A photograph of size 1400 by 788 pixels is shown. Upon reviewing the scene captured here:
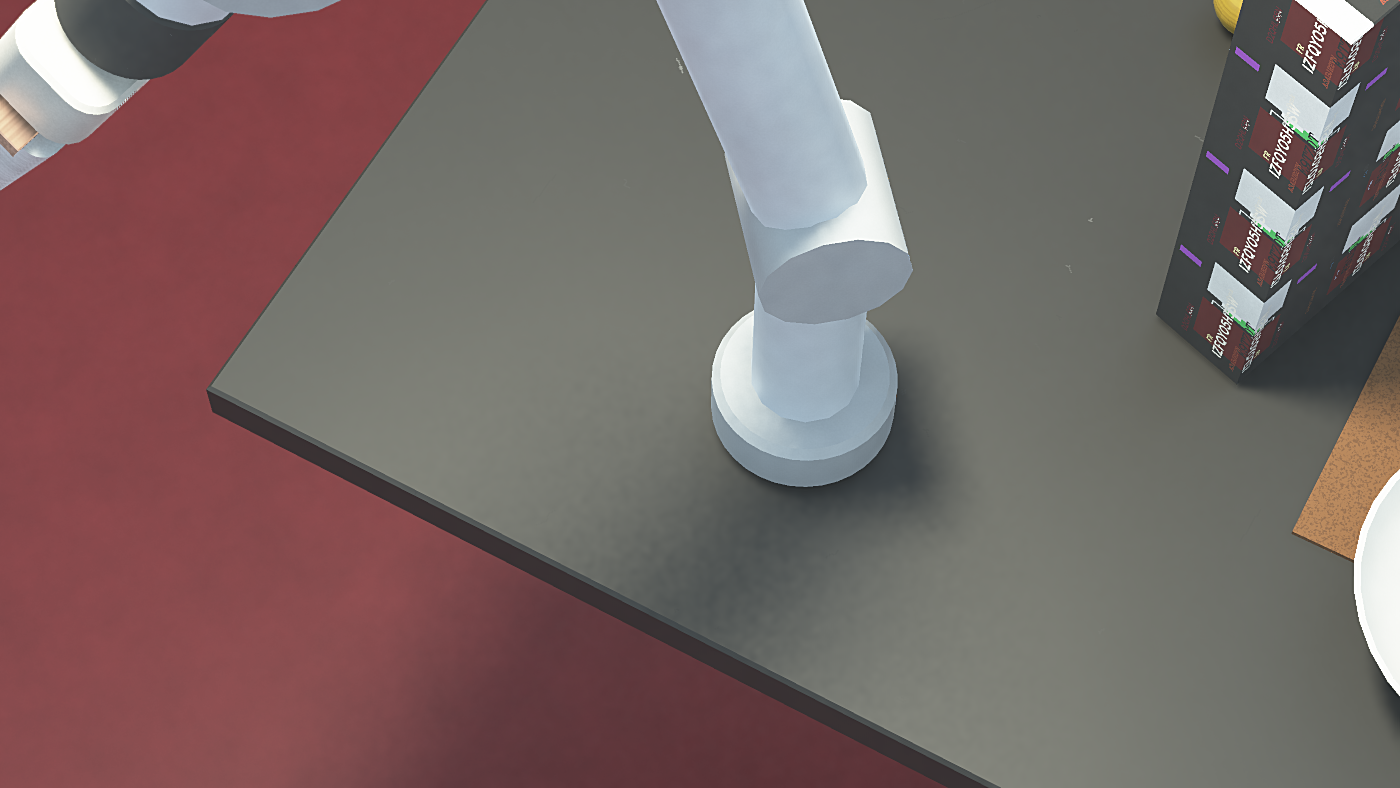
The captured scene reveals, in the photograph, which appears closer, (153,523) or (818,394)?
(818,394)

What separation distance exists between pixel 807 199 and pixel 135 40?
0.337 meters

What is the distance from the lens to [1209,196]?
137.8cm

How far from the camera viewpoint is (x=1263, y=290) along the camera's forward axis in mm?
1394

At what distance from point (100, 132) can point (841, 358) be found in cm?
126.3

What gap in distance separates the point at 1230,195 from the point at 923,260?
7.54 inches

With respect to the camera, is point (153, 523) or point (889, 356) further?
point (153, 523)

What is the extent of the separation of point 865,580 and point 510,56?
13.52 inches

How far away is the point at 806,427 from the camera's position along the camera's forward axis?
1.420m

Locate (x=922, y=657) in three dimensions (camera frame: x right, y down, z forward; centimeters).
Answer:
(10.3, 12.2, 140.3)

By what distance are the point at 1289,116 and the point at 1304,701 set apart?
0.922 feet

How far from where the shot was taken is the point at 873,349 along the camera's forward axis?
4.726 feet

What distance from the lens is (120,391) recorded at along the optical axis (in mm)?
2379

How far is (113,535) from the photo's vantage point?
2.319 m

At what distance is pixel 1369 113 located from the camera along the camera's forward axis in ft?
4.295

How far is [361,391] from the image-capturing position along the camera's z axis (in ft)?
4.815

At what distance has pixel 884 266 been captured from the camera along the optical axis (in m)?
1.286

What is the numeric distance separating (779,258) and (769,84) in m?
0.119

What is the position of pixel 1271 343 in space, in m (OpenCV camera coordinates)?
(0.275, -0.024, 1.463)

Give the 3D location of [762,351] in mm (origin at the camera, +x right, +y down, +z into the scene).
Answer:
(28, -19, 1387)
